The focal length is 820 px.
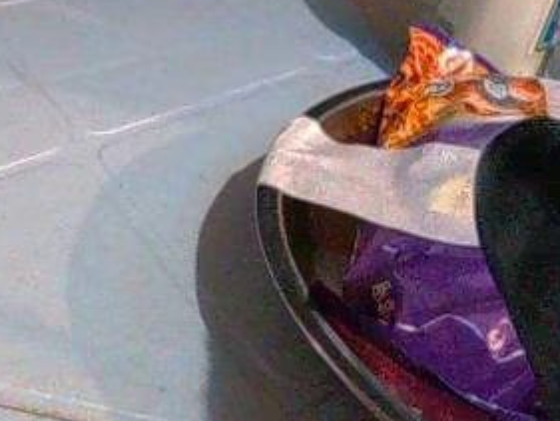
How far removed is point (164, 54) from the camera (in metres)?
0.311

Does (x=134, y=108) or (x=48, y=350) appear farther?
(x=134, y=108)

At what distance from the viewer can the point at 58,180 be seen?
0.229 metres

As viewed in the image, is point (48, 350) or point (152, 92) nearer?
point (48, 350)

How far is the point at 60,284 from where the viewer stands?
0.633ft

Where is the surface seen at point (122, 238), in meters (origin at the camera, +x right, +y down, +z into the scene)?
(-0.041, 0.007, 0.211)

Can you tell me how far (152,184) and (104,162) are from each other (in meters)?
0.018

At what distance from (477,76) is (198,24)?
0.144m

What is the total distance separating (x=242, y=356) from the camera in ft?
0.599

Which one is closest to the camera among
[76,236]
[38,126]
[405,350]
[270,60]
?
[405,350]

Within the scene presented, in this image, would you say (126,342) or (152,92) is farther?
(152,92)

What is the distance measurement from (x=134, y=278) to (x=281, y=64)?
0.470 ft

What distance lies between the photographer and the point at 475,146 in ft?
0.673

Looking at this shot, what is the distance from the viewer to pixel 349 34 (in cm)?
35.1

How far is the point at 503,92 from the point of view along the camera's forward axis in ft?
0.757

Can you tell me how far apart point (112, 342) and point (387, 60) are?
0.195 m

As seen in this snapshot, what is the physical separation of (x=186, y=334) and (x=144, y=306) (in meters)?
0.013

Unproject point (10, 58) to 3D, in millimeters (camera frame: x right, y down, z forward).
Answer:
(-101, -57, 292)

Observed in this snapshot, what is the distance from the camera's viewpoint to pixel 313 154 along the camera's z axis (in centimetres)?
20.3

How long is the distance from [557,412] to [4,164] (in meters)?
0.183

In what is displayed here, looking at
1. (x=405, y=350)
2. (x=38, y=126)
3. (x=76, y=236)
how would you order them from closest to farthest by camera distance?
(x=405, y=350), (x=76, y=236), (x=38, y=126)

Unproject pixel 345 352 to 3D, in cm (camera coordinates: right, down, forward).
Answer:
(1.1, 2.5, 15.0)

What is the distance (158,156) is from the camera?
0.248m
